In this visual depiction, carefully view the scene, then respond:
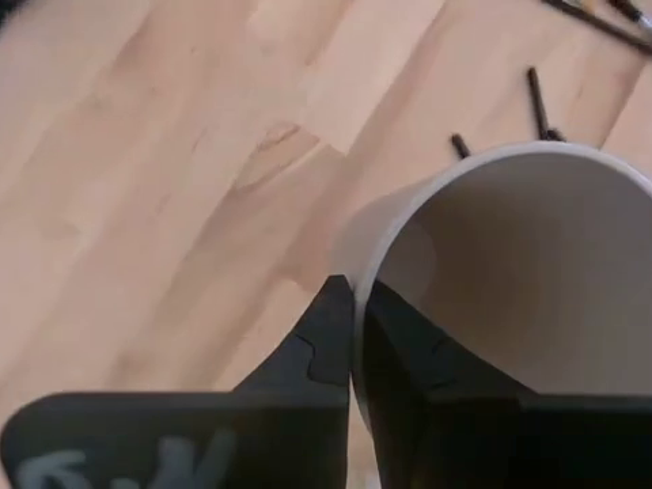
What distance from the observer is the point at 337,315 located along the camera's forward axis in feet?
0.269

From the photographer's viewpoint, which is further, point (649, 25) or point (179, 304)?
point (649, 25)

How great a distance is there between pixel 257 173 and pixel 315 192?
1.37 inches

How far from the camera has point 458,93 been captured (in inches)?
10.74

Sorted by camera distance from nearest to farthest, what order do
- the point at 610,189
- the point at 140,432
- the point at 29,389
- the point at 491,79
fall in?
the point at 140,432
the point at 610,189
the point at 29,389
the point at 491,79

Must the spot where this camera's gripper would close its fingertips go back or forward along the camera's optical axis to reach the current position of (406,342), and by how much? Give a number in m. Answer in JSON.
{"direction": "back", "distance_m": 0.037}

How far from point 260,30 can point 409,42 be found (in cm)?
9.1

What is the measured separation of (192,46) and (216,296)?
14.2 centimetres

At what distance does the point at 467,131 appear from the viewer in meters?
0.272

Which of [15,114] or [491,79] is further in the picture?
[491,79]

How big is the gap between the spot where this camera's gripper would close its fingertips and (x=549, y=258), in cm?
7.4

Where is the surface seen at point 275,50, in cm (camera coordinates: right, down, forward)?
(-3.0, -11.3, 25.6)

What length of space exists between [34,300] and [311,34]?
0.213 m

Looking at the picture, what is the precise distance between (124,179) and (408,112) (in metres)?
0.168

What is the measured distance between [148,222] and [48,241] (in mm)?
52

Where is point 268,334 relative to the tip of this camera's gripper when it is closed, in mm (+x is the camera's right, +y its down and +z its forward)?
(-41, 31, 134)

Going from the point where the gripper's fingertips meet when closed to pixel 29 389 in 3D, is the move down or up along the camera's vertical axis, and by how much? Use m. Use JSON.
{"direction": "down", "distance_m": 0.055}

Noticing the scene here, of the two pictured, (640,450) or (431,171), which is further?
(431,171)

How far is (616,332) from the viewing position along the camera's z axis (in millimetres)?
124

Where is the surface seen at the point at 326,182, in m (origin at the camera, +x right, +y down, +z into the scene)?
(0.000, -0.036, 0.255)

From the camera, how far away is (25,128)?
0.231 meters

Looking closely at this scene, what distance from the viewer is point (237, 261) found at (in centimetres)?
24.3

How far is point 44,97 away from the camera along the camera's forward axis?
23.3 centimetres

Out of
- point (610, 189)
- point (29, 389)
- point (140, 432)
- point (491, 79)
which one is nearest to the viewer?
point (140, 432)

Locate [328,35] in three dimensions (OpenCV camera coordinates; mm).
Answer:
(1, -124, 262)

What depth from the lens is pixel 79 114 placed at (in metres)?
0.236

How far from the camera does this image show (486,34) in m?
0.279
